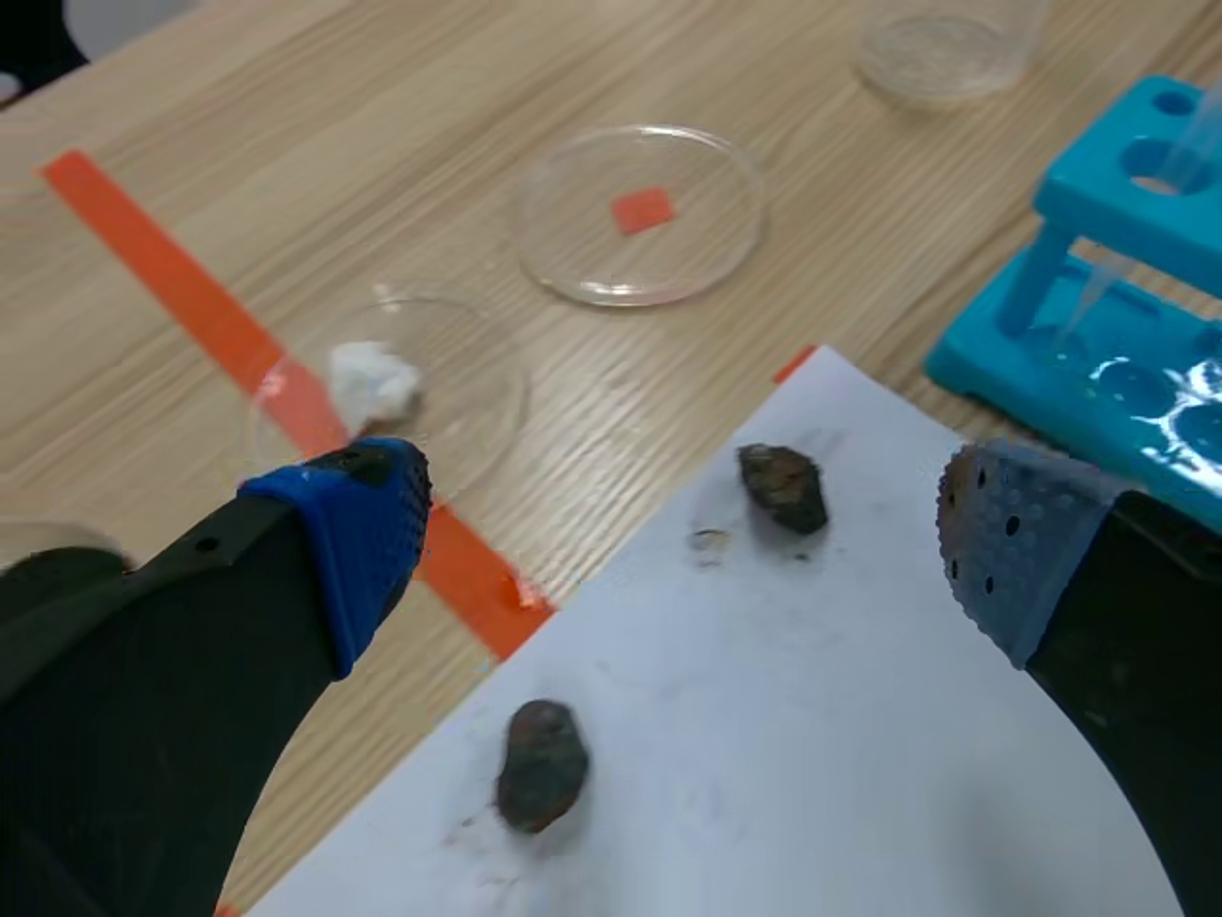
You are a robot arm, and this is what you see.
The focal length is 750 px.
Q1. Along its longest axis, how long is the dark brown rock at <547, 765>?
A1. 0.028 metres

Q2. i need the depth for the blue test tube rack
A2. 0.201 metres

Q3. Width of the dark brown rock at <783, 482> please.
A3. 0.018 metres

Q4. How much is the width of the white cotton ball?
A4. 0.027 metres

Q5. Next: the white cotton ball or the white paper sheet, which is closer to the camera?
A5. the white paper sheet

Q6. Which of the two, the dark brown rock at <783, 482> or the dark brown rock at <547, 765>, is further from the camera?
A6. the dark brown rock at <783, 482>

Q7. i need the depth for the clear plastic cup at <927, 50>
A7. 0.296 metres

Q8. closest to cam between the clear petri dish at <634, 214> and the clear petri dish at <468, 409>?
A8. the clear petri dish at <468, 409>

